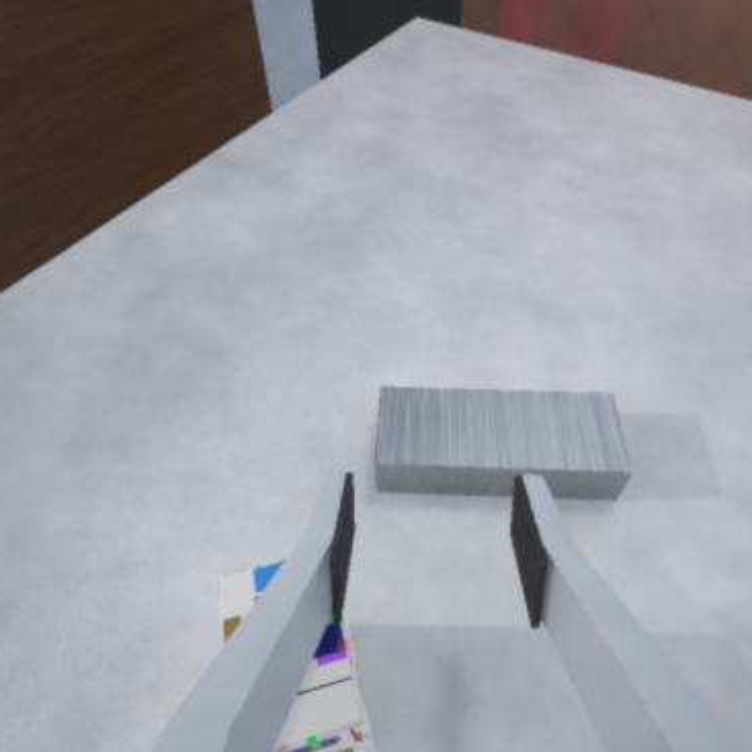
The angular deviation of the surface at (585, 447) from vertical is 90 degrees.
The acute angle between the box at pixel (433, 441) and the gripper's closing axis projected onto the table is 1 degree.
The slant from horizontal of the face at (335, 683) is 0 degrees.
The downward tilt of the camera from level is 52 degrees.
